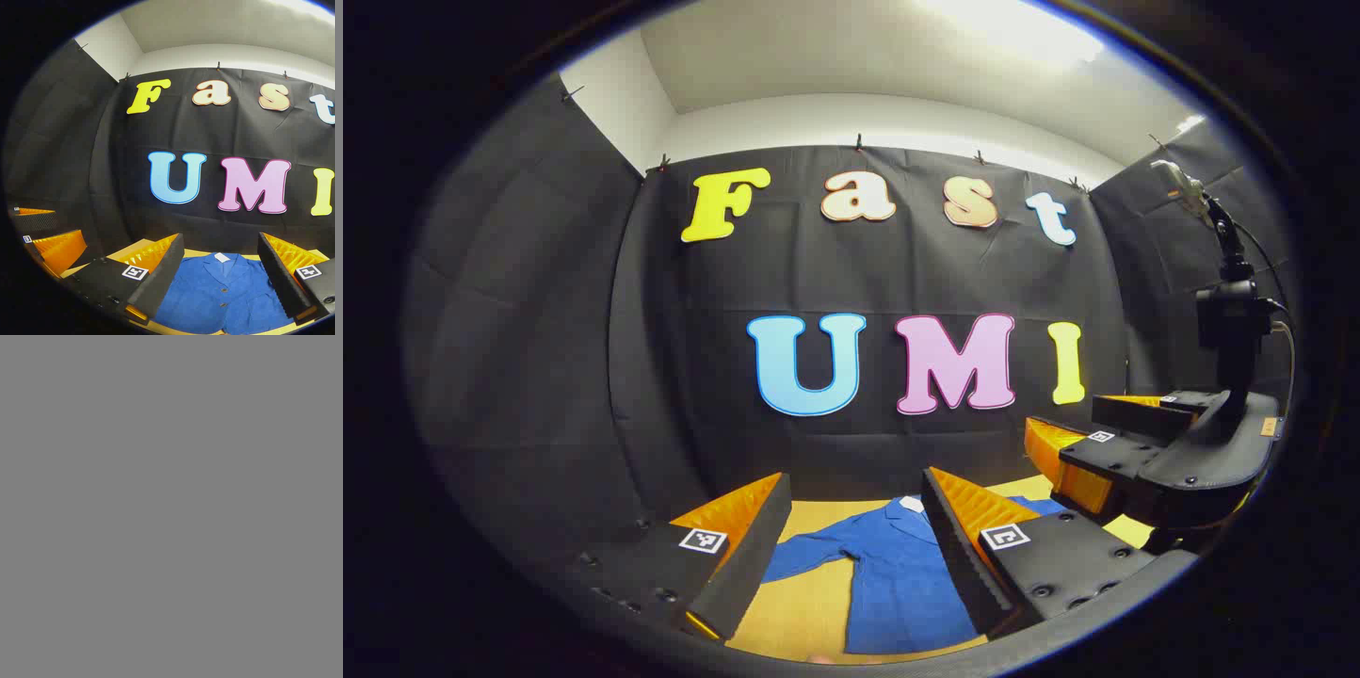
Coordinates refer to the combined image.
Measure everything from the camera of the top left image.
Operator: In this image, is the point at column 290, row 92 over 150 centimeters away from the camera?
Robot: no
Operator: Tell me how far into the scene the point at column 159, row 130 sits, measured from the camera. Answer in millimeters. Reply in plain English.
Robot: The point at column 159, row 130 appears at a camera distance of 916 millimeters.
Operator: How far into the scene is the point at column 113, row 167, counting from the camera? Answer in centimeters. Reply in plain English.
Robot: The range from the camera to the point at column 113, row 167 is 99.2 centimeters.
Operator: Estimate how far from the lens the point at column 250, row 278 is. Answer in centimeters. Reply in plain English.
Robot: In this image, the depth of the point at column 250, row 278 is roughly 38.5 centimeters.
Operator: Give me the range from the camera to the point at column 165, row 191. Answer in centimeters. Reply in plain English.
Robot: Relative to the camera, the point at column 165, row 191 sits at a depth of 84.3 centimeters.
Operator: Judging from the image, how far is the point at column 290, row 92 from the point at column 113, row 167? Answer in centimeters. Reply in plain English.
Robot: The point at column 290, row 92 and the point at column 113, row 167 sit about 138.6 centimeters from each other.
